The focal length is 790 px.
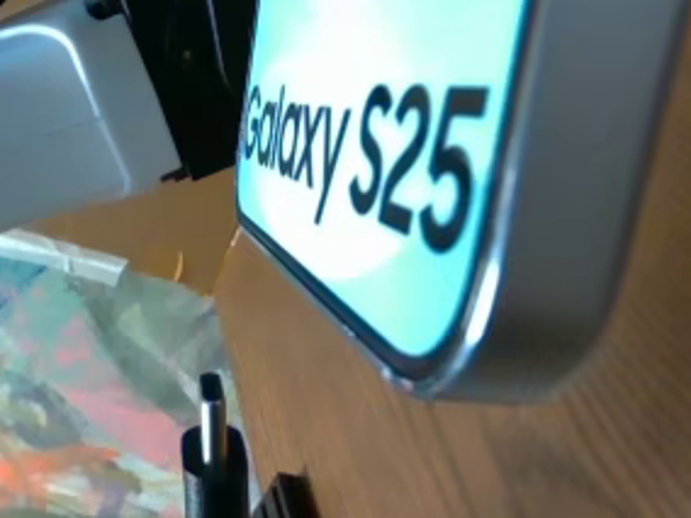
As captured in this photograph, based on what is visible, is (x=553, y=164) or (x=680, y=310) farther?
(x=680, y=310)

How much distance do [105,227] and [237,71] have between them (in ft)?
2.238

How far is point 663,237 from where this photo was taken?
0.379m

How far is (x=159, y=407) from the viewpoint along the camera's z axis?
1020 mm

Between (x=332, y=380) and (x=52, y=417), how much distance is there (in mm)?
551

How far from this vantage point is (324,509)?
555mm

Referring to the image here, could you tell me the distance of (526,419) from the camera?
417 mm

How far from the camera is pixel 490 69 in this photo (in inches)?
1.57

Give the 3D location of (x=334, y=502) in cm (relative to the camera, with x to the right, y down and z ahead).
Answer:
(-0.9, 16.9, 54.9)

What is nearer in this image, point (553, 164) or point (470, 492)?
point (553, 164)

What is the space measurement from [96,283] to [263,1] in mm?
857

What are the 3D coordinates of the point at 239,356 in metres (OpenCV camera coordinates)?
(-0.107, 0.097, 0.780)

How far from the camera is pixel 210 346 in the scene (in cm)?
98.2

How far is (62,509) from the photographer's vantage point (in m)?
1.076

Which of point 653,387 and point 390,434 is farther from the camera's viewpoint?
point 390,434

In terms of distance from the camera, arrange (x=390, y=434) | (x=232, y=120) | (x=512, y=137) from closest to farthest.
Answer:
1. (x=512, y=137)
2. (x=232, y=120)
3. (x=390, y=434)

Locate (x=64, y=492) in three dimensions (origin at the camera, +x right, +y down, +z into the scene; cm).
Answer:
(-39.9, 33.4, 106.1)

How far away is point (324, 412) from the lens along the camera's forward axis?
59.5cm

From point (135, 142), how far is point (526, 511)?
0.911 feet

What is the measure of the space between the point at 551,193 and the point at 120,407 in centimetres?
103.4

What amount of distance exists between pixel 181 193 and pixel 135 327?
198 millimetres

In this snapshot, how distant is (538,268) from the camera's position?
0.129 feet

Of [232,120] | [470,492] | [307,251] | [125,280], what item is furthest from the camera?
[125,280]
